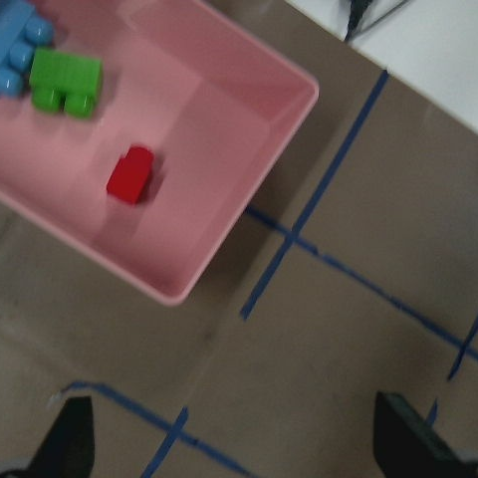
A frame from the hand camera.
Which ways, and how much each, should the gripper shift so its fingertips land on the red block?
I'd say 3.0 in left, 3.6 in up and 11.7 in forward.

